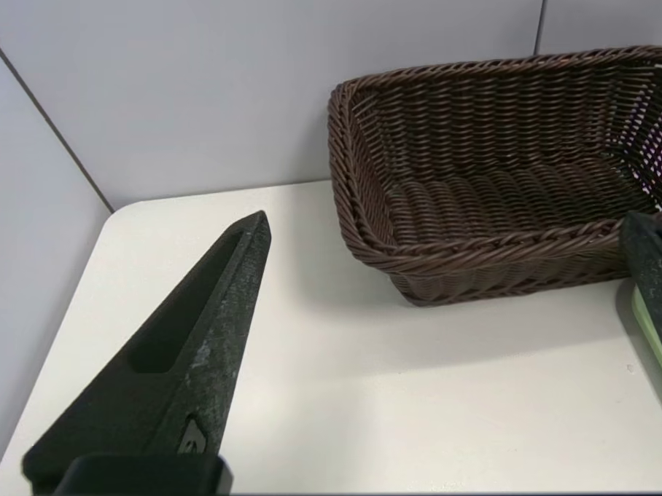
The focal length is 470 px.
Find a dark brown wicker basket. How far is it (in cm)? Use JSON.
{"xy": [560, 176], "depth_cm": 43.2}
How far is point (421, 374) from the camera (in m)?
0.319
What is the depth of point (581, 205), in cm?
40.6
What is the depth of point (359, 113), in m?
0.379
